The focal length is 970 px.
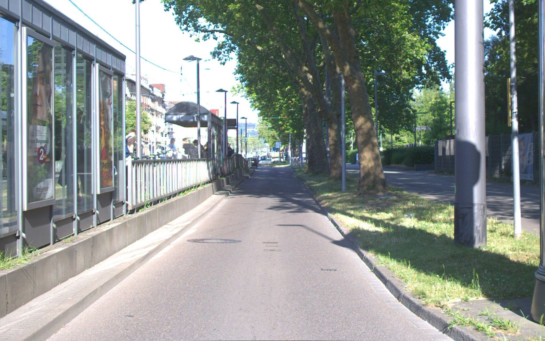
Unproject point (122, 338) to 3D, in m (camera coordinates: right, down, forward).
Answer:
(-1.28, 1.46, 8.37)

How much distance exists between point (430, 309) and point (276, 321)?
1600 millimetres

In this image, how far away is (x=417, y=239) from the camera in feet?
57.5

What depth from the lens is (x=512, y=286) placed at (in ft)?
35.5

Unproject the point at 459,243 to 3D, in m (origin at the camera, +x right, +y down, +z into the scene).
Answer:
(3.15, 1.26, 16.20)

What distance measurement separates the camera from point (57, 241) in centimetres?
1125

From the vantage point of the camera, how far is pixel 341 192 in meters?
35.4

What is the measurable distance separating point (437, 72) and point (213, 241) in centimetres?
4311

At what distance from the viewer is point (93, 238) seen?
12510mm

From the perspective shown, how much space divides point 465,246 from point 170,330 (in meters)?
7.38

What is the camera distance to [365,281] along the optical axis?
12787mm

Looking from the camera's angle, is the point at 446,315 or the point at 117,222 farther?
the point at 117,222

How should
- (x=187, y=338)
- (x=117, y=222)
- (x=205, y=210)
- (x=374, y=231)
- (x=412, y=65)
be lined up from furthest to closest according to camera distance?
(x=412, y=65), (x=205, y=210), (x=374, y=231), (x=117, y=222), (x=187, y=338)

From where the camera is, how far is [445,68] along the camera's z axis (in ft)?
194

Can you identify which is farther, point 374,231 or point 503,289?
point 374,231

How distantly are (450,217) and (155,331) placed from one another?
13.7m

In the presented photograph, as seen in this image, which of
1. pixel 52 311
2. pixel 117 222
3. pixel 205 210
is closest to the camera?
pixel 52 311

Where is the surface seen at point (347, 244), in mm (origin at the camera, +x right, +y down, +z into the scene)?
(1441, 1443, 18292)

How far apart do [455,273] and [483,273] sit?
38 cm

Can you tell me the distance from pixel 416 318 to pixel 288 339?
189 cm

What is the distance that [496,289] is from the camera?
1046cm

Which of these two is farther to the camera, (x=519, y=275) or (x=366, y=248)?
(x=366, y=248)

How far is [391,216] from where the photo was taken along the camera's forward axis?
925 inches
